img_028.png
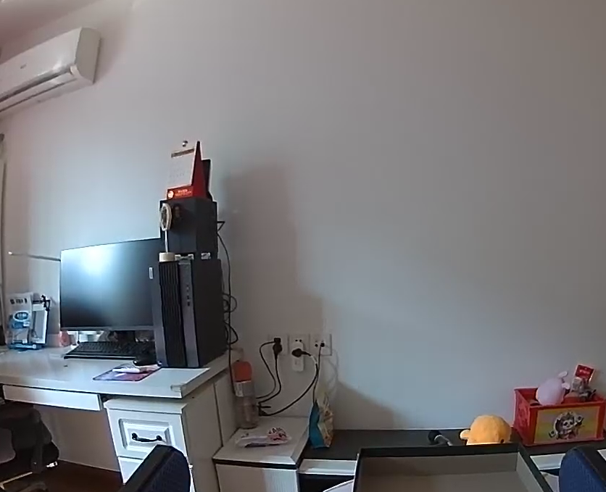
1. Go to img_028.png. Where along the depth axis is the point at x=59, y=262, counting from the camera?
2.0 metres
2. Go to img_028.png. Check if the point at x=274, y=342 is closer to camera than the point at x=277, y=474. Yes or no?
no
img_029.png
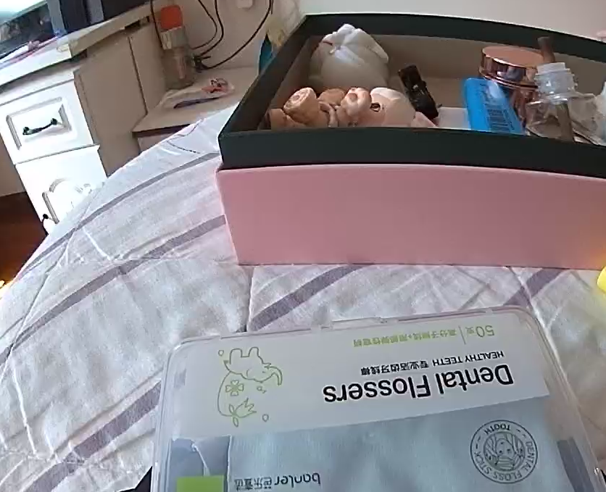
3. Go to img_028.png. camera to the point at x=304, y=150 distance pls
1.7 metres
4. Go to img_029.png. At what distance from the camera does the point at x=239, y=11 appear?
1.2 metres
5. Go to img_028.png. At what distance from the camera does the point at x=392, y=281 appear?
1.6 metres
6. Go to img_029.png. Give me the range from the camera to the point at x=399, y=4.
1.1 metres
